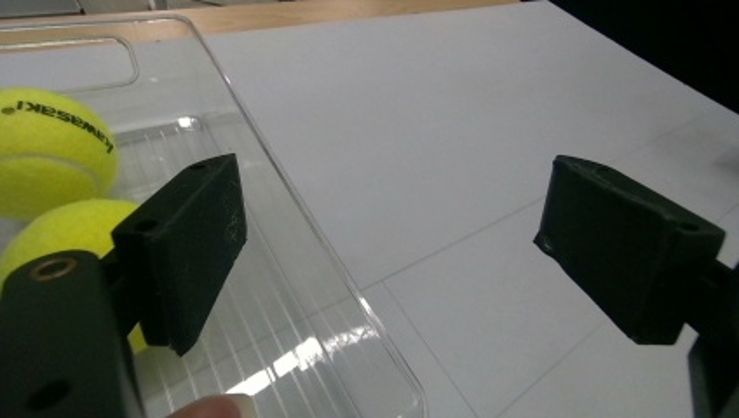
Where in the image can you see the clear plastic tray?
[288, 253]

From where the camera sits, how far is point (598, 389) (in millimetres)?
207

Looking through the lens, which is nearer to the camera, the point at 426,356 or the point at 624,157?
the point at 426,356

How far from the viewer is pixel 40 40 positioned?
20.4 centimetres

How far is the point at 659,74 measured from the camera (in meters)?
0.518

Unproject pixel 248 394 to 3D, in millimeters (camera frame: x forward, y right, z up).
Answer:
(172, -54, -85)

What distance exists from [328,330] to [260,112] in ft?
0.618

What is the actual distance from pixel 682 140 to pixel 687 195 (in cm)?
10.6

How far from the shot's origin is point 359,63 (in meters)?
0.383

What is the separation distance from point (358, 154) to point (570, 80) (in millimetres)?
320

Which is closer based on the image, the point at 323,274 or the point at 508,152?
the point at 323,274

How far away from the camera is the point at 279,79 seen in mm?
338

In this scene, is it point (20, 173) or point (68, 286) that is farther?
point (20, 173)

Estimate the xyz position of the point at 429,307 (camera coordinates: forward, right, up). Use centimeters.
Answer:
(21.7, 3.6, -5.7)

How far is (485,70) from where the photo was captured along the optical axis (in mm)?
427

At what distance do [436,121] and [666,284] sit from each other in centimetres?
28.7

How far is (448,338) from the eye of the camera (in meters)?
0.207

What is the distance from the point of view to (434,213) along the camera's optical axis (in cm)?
26.5
